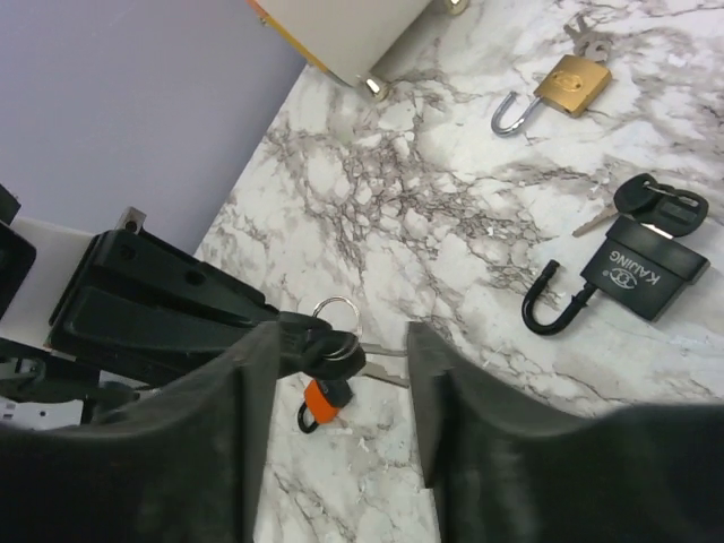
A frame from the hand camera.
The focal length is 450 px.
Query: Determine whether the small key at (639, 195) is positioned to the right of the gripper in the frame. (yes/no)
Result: Yes.
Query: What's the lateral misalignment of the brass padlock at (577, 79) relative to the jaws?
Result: 18.2 centimeters right.
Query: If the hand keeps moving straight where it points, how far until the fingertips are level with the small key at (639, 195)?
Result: 14.6 centimeters.
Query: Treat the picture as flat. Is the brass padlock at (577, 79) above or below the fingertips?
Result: Above.
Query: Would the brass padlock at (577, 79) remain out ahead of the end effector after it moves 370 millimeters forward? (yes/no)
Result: No.
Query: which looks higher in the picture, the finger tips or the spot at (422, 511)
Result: The finger tips.
